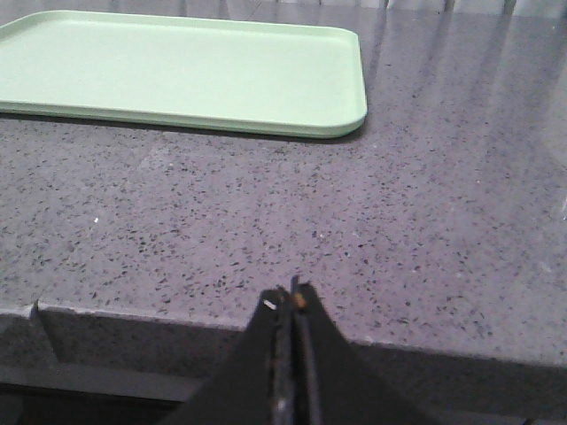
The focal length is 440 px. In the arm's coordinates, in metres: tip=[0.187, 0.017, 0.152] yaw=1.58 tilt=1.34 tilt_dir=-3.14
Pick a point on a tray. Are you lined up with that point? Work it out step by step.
Tray: at (178, 72)
Where the gripper would land if it went straight down: (291, 421)
Offset right in the image ≈ -0.096 m
Offset up in the image ≈ 0.317 m
Image right, in the arm's axes = (cos(yaw), sin(yaw)) = (cos(1.58), sin(1.58)) = (-0.009, 1.000)
Image up, in the arm's axes = (-sin(yaw), cos(yaw)) = (-1.000, -0.009)
Move = offset right · image right + offset up · image up = -0.096 · (-0.009, 1.000) + 0.317 · (-1.000, -0.009) = (-0.316, -0.099) m
Goal = tip + move = (0.187, 0.017) + (-0.316, -0.099) = (-0.129, -0.082) m
Distance to move = √((-0.316)² + (-0.099)²) = 0.331 m
Lined up (within 0.02 m)? 0.331 ≥ 0.02, so no
